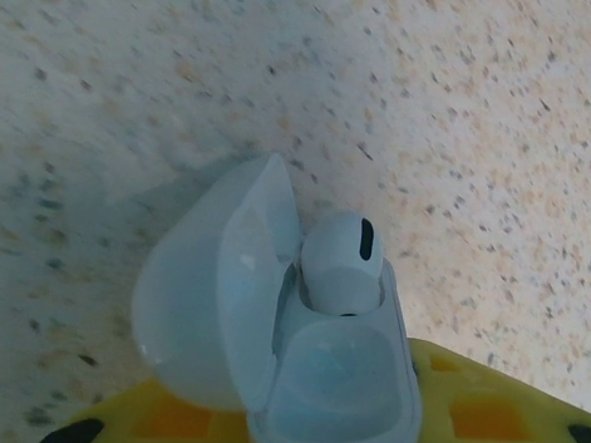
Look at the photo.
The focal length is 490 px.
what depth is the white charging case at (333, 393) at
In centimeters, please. Around 6.4 centimeters.
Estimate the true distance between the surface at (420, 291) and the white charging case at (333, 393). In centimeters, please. Estimated: 7.0 centimeters.
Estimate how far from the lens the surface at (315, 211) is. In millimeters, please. It's about 112 millimeters away.
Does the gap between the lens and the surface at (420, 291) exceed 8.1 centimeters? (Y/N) Y
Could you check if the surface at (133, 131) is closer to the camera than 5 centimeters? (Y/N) N
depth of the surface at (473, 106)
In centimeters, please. The depth is 13.4 centimeters.
